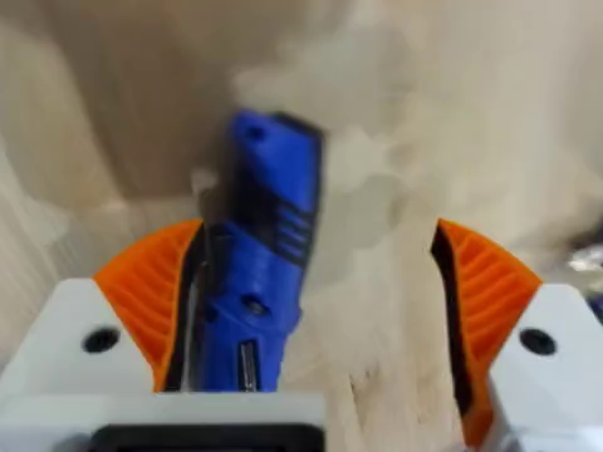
(1) The screwdriver at pixel (264, 226) is how far from the surface at (222, 258) in metres? Leave out the unit.
Solution: 0.028
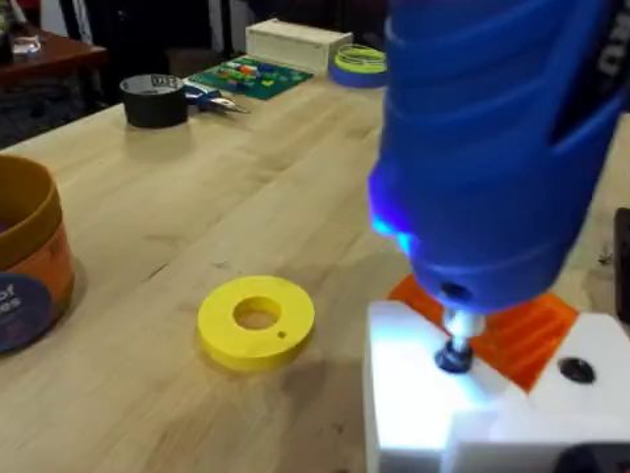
(2) The surface at (232, 202) is how far from the surface at (452, 206) in metres? Leave out the unit.
Solution: 0.442
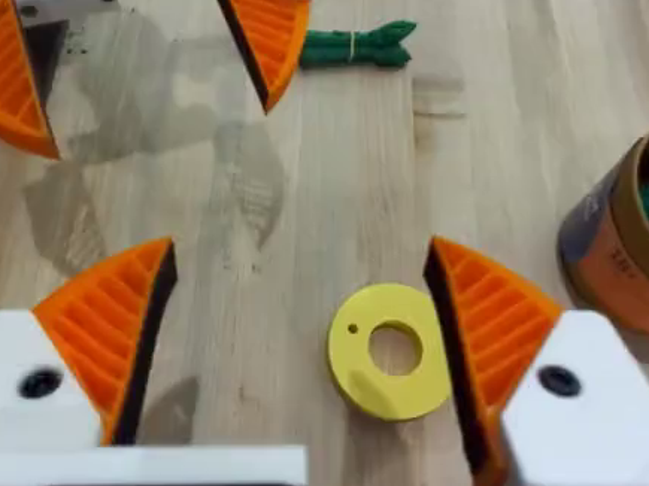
(3) The orange ribbed wedge at pixel (112, 336) is how far from the bucket at pixel (609, 258) in metres? Leave out the unit.
Solution: 0.329
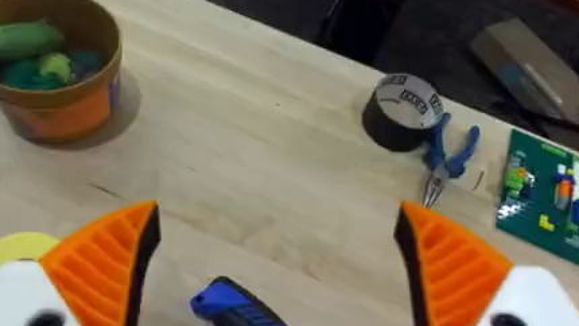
(4) The green board at pixel (562, 201) is how far from the black tape roll at pixel (404, 105) in metres? Leave out the unit.
Solution: 0.224
